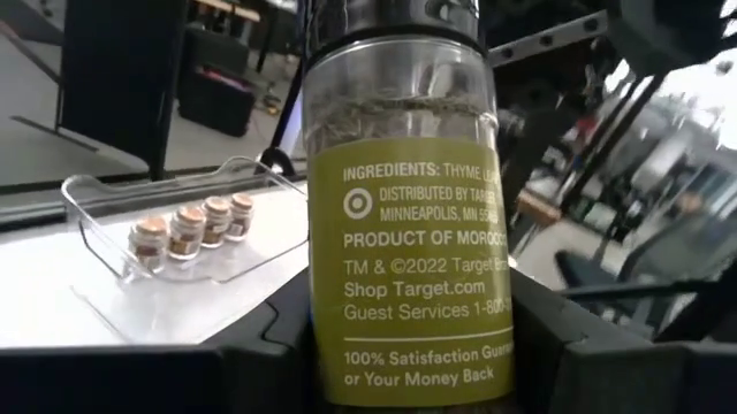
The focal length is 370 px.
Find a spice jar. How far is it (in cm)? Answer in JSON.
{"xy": [188, 220], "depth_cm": 44.3}
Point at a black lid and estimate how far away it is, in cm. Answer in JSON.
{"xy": [343, 21], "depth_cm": 7.8}
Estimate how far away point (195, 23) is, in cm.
353.0
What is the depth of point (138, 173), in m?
2.108
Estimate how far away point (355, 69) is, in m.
0.074
